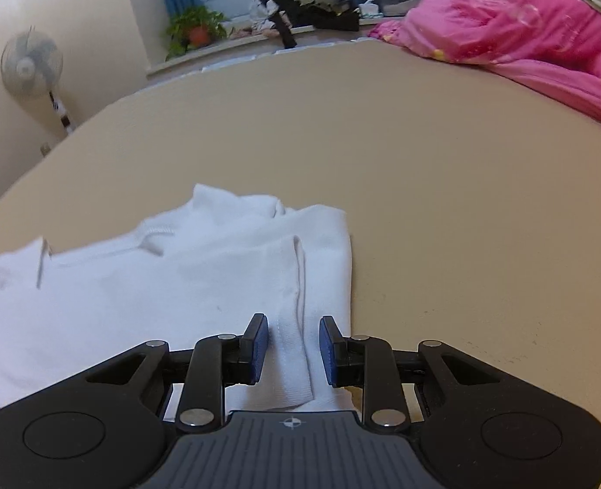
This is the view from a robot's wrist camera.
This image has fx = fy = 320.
If you stretched a string from the potted plant at pixel 196,28 straight to the pink quilt at pixel 535,32, how long would it be (cm)?
About 187.8 centimeters apart.
How far does the camera sit from the pink quilt at pixel 535,32 (cm)?
Approximately 43.2 centimeters.
Compute the depth of the point at 226,221 in camera coordinates. Measure in cm.
Close to 22.4 centimeters.
